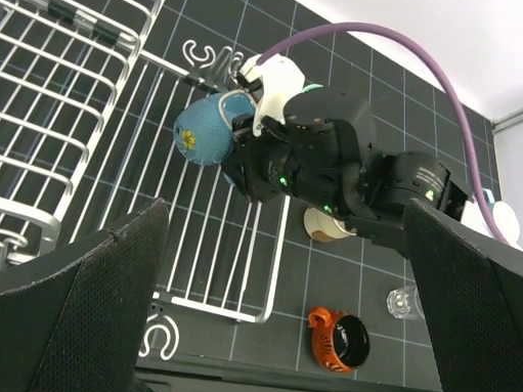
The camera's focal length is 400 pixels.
approach-axis distance from the gripper tips to the blue cup at x=204, y=127:
24.9 centimetres
required lateral move for the blue cup at x=204, y=127:
left
